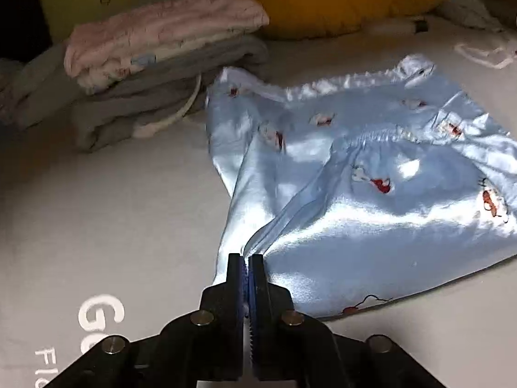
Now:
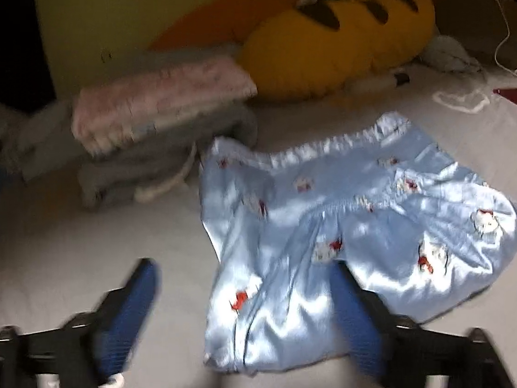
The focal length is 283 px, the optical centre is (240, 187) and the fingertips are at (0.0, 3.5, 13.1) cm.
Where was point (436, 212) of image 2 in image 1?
[485, 161]
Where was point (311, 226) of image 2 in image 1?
[348, 153]
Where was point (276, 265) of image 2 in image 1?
[304, 196]
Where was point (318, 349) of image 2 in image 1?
[356, 292]
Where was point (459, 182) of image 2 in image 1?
[497, 135]
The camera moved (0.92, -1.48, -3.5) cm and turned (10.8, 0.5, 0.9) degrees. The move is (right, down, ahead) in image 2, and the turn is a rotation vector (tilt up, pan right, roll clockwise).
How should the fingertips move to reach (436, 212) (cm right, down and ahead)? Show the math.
In image 1: (485, 161)
Lens distortion: too large to triangulate
Depth by eye: about 19.3 cm
Right of the camera: about 16.2 cm
Down from the camera: about 2.1 cm
From the fingertips = (right, down, depth) - fingertips = (16.2, 2.1, 19.3) - (0.0, 3.5, 13.1) = (16.2, -1.4, 6.2) cm
Between the fingers? no
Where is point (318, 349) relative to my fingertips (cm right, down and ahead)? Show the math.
In image 1: (356, 292)
Lens distortion: significant, but it mostly cancels in the depth
Without the rotation = (356, 292) rotated by (-10.8, -0.5, -0.9) degrees = (366, 355)
Shift in x = 366 - 318 = 48 px
Pixels from centre = 366 - 240 = 126 px
Depth = (focal length * move right - pixels from centre * move ahead) / shift = (283 * 0.92 - 126 * (-3.5)) / 48 = (260.36 - (-441)) / 48 = 701.36 / 48 = 14.6 cm
Right of the camera: about 4.7 cm
Down from the camera: about 9.8 cm
From the fingertips = (right, down, depth) - fingertips = (4.7, 9.8, 14.6) - (0.0, 3.5, 13.1) = (4.7, 6.3, 1.5) cm
Between the fingers? no
